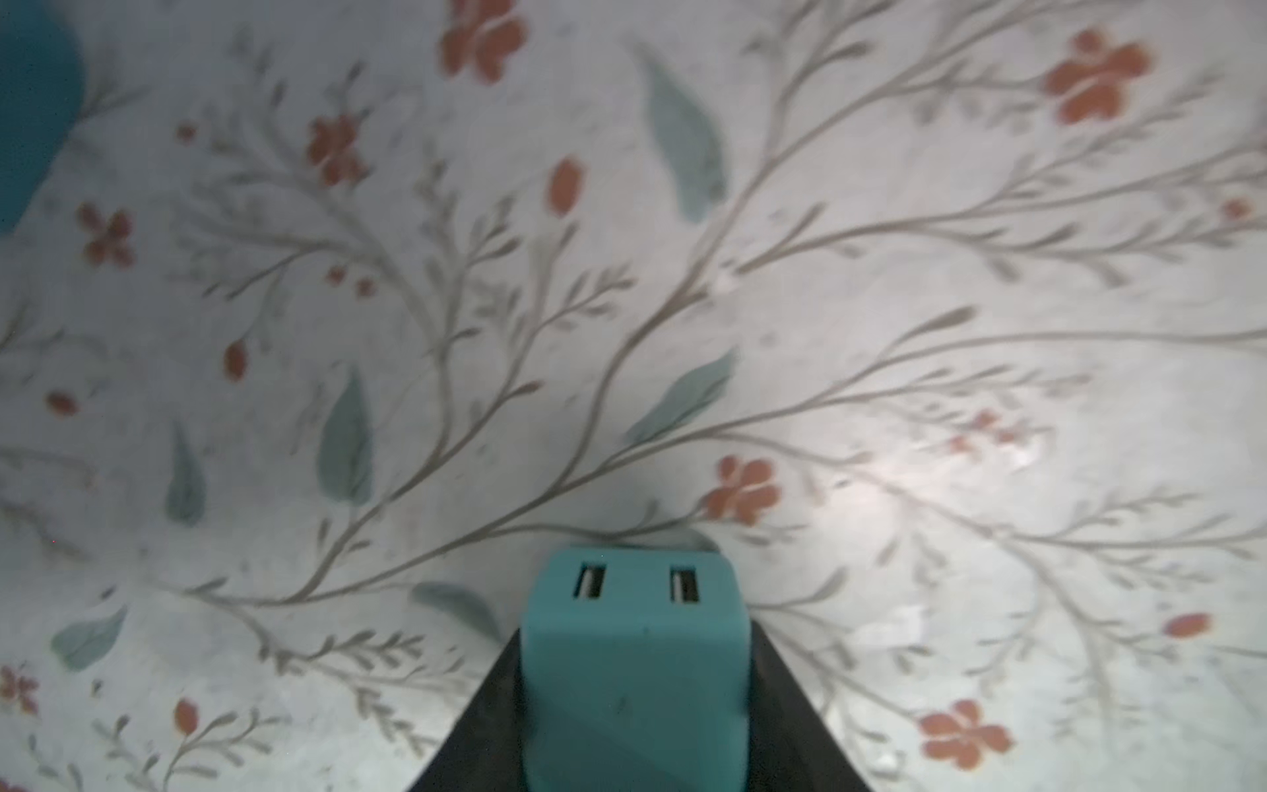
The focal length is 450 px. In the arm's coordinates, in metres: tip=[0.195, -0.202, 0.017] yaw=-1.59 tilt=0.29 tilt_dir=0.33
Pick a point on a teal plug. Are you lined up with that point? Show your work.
Teal plug: at (635, 631)
Where the gripper would land: (630, 653)
Gap right in the image ≈ 0.002 m
Gap up in the image ≈ 0.017 m
Image right, in the arm's axes = (cos(yaw), sin(yaw)) = (cos(-1.59), sin(-1.59)) = (-0.019, -1.000)
Image up, in the arm's axes = (-sin(yaw), cos(yaw)) = (1.000, -0.019)
Move = gap right × image right + gap up × image up = 0.002 × (-0.019, -1.000) + 0.017 × (1.000, -0.019) = (0.017, -0.002) m
Goal = tip + move = (0.195, -0.202) + (0.017, -0.002) = (0.212, -0.204) m
Length of the move = √(0.017² + (-0.002)²) = 0.017 m
Lined up (within 0.02 m)? 0.017 < 0.02, so yes
